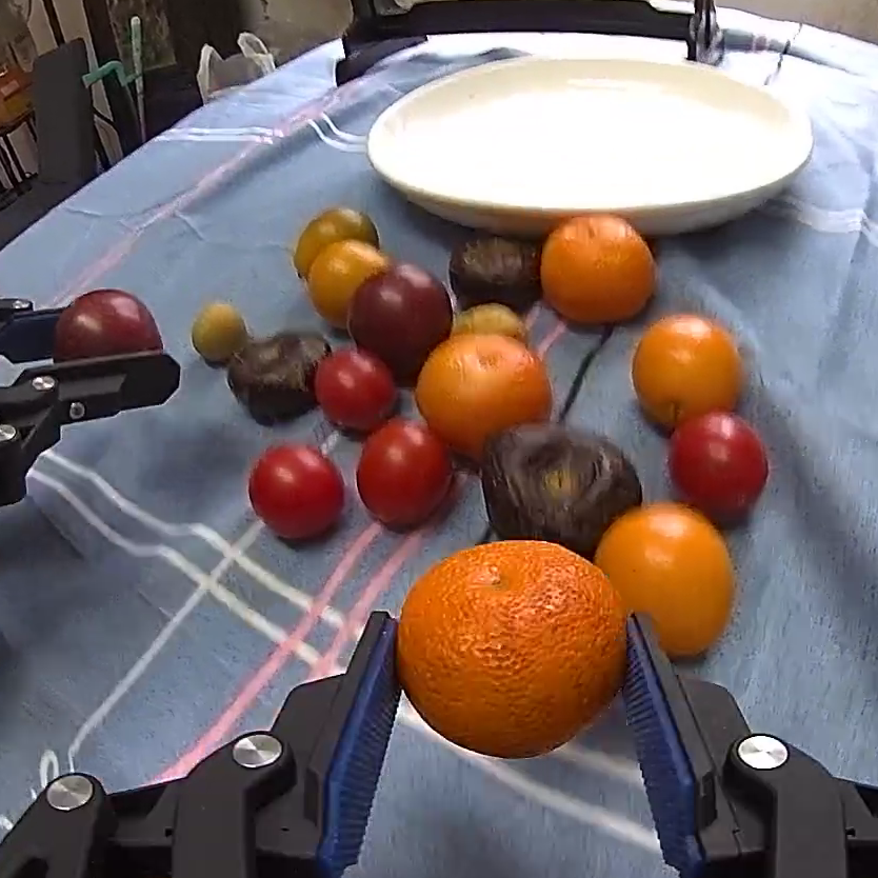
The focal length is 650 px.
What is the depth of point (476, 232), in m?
0.313
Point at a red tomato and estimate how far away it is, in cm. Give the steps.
Pixel: (295, 482)
Opposite edges: (296, 444), (296, 539)
Size in pixels = 539 − 444 = 95 px
Real size ≈ 2.9 cm
Depth = focal length × real size ÷ size in pixels = 650 × 2.9 ÷ 95 = 19.8 cm
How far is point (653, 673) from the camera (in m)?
0.098
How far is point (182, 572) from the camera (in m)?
0.193
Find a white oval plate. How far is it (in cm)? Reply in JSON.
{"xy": [522, 144], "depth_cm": 36.9}
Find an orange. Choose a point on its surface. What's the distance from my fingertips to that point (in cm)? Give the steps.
Where the fingertips would meet: at (517, 644), depth ≈ 12.9 cm
Orange: at (511, 634), depth ≈ 10.5 cm
Ahead = object depth − fingertip depth = 10.5 − 12.9 = -2.4 cm
Right of the fingertips ≈ -0.1 cm
Down from the fingertips ≈ -0.9 cm
Total distance = √(ahead² + right² + down²) = √((-2.4)² + (-0.1)² + (-0.9)²) = 2.6 cm
